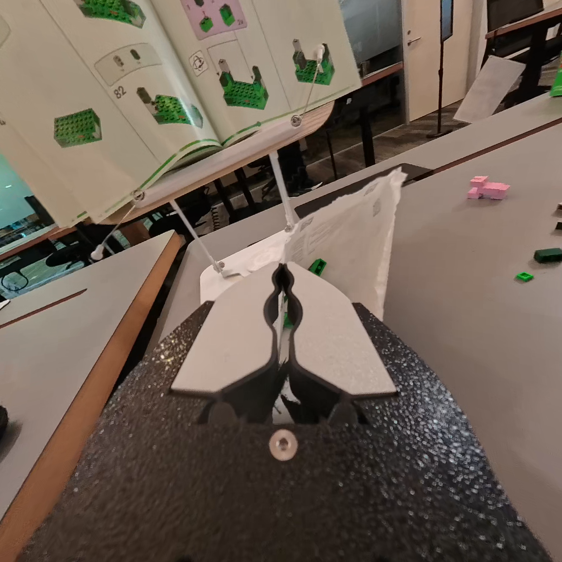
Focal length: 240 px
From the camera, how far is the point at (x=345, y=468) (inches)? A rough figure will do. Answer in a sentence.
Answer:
As far as I can tell, the point at (x=345, y=468) is 2 inches from the camera.
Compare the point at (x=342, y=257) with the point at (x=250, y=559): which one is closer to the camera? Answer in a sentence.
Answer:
For the point at (x=342, y=257) versus the point at (x=250, y=559), closer to the camera is the point at (x=250, y=559).
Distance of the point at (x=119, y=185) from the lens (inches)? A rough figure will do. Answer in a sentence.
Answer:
From the viewpoint of this photo, the point at (x=119, y=185) is 9 inches away.
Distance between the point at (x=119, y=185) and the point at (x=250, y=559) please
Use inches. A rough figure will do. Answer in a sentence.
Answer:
The point at (x=119, y=185) and the point at (x=250, y=559) sit about 11 inches from each other.
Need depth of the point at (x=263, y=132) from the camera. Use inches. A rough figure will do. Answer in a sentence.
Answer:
The point at (x=263, y=132) is at a depth of 10 inches.
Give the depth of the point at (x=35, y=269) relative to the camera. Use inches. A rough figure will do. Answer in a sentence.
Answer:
The camera depth at the point at (x=35, y=269) is 129 inches.
